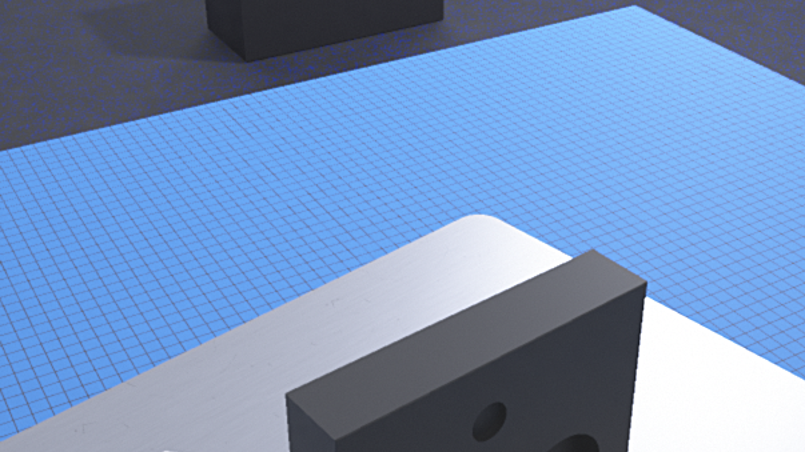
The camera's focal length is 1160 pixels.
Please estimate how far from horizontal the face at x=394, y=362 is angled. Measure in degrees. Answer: 0
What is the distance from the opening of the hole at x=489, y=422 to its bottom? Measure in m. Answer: 0.004
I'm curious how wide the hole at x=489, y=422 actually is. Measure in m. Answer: 0.017
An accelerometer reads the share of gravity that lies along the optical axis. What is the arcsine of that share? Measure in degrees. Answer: 31
